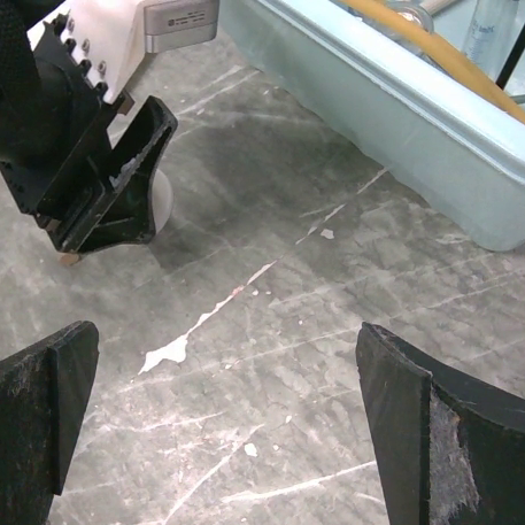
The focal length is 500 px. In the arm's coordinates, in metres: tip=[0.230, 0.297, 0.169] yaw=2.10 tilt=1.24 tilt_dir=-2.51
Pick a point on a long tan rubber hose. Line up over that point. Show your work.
Long tan rubber hose: pixel (438, 48)
Going straight down, the gripper lands at: (310, 396)
Offset right in the image ≈ 0.082 m
Offset up in the image ≈ 0.147 m
Image right, in the arm's axes = (cos(yaw), sin(yaw)) = (cos(2.10), sin(2.10)) = (-0.505, 0.863)
Image up, in the arm's axes = (-sin(yaw), cos(yaw)) = (-0.863, -0.505)
Move = offset right * image right + offset up * image up = 0.082 * (-0.505, 0.863) + 0.147 * (-0.863, -0.505) = (-0.168, -0.003) m
New position = tip + move = (0.230, 0.297) + (-0.168, -0.003) = (0.062, 0.294) m
Length of the move = sqrt((-0.168)^2 + (-0.003)^2) = 0.168 m
Lined up before the move (within 0.02 m)? 0.168 >= 0.02, so no
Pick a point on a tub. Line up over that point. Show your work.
Tub: pixel (427, 140)
Going straight down, the gripper lands at: (310, 396)
Offset right in the image ≈ 0.072 m
Offset up in the image ≈ 0.095 m
Image right, in the arm's axes = (cos(yaw), sin(yaw)) = (cos(2.10), sin(2.10)) = (-0.505, 0.863)
Image up, in the arm's axes = (-sin(yaw), cos(yaw)) = (-0.863, -0.505)
Move = offset right * image right + offset up * image up = 0.072 * (-0.505, 0.863) + 0.095 * (-0.863, -0.505) = (-0.118, 0.014) m
New position = tip + move = (0.230, 0.297) + (-0.118, 0.014) = (0.112, 0.311) m
Length of the move = sqrt((-0.118)^2 + 0.014^2) = 0.119 m
Lined up before the move (within 0.02 m)? 0.119 >= 0.02, so no
